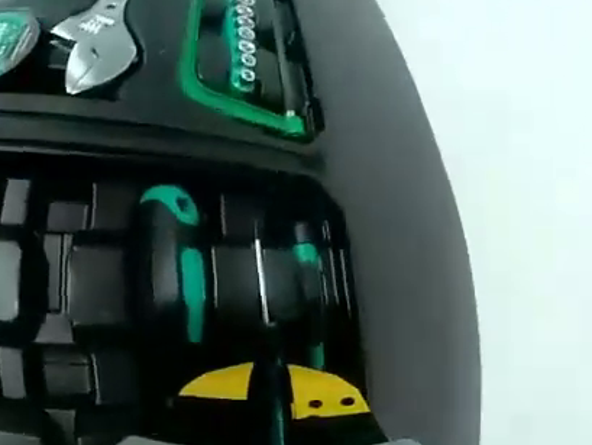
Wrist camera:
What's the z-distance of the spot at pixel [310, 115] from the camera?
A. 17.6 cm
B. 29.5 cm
A.
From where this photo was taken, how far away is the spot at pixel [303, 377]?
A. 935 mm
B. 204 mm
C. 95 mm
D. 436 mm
C.
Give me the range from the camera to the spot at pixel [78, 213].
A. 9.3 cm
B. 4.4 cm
A.
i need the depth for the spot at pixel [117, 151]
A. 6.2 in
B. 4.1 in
B.
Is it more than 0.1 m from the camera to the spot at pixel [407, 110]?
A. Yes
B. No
A.
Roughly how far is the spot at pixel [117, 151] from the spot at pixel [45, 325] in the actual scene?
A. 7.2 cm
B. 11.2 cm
A.
